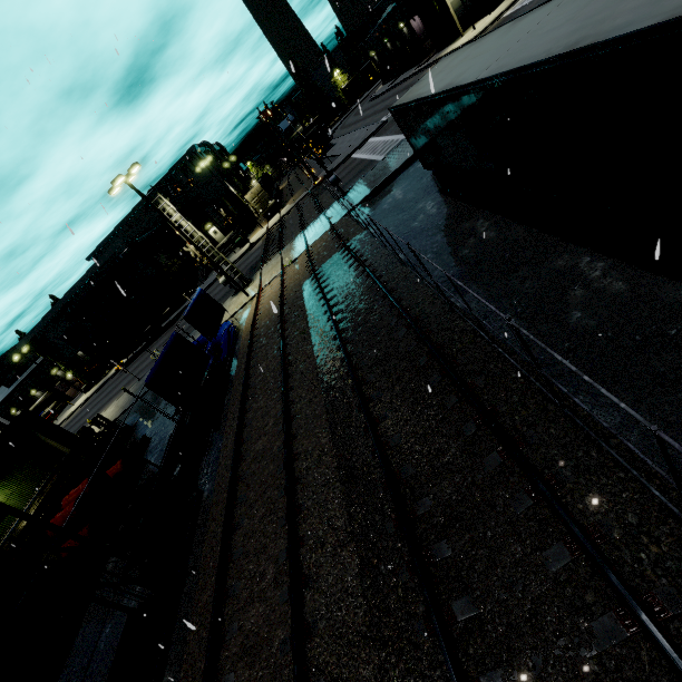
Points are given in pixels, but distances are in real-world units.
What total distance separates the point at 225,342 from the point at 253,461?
11.3 meters

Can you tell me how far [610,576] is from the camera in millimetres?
3766

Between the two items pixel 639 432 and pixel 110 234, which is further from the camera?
pixel 110 234

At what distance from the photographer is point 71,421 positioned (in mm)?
44926

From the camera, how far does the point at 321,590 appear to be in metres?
6.10

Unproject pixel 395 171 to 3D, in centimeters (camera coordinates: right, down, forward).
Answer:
(329, -1046, 2193)

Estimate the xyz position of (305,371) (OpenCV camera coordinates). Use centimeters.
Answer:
(-119, 100, 1192)

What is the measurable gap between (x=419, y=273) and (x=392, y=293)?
43.3 inches

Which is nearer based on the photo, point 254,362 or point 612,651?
point 612,651

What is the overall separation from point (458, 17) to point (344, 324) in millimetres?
56205

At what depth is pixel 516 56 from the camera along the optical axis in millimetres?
6854

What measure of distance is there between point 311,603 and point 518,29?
502 inches

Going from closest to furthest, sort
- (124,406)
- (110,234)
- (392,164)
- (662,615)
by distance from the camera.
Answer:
(662,615), (392,164), (124,406), (110,234)

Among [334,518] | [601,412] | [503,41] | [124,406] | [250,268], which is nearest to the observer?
[601,412]

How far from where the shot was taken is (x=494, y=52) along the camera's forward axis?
8361 mm

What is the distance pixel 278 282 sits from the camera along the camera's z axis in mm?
22473

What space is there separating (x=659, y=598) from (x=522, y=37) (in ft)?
32.4

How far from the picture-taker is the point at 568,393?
15.0 ft

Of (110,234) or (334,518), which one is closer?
(334,518)

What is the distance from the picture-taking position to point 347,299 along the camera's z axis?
535 inches

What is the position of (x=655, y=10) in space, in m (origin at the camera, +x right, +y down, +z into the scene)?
(3.63, -3.82, 4.16)

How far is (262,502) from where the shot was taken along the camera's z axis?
8734mm

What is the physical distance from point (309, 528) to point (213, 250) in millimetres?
23056
